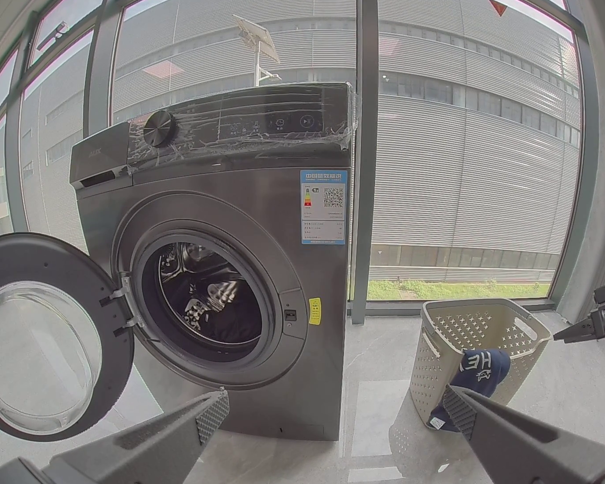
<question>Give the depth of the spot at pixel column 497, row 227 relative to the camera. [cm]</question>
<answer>Maybe 99.7 centimeters.</answer>
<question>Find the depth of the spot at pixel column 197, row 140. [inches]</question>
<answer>I'd estimate 13.0 inches.</answer>
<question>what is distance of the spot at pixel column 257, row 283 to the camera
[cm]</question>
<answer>About 39.3 centimeters from the camera.</answer>
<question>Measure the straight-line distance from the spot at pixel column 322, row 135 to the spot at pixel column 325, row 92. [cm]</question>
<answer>6.5 centimeters or so.</answer>
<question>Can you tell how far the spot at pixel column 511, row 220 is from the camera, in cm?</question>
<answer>About 97.2 centimeters.</answer>
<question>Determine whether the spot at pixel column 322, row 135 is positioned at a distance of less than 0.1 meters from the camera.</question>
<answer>no</answer>
